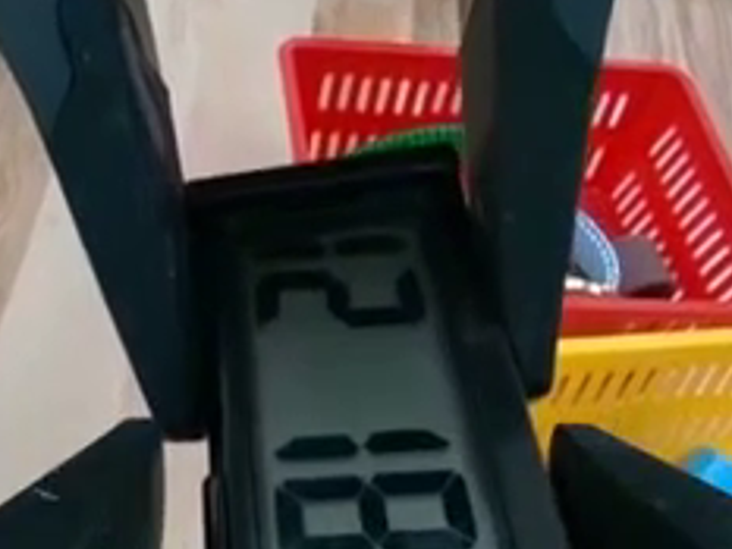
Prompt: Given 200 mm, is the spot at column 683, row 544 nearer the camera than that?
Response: yep

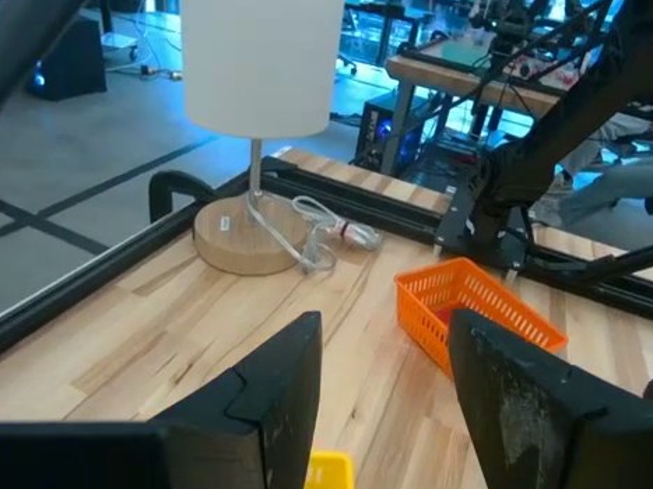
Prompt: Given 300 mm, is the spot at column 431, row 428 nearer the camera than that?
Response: nope

